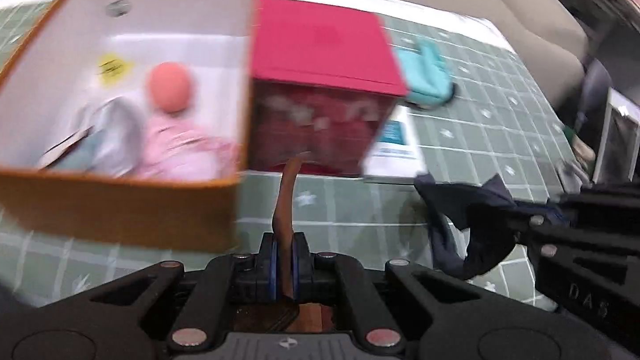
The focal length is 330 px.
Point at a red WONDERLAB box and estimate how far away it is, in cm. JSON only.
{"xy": [326, 75], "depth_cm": 22.0}
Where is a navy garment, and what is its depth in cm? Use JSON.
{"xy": [471, 207], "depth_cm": 18.7}
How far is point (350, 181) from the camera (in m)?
0.31
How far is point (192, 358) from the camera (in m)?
0.05
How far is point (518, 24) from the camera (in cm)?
69.8
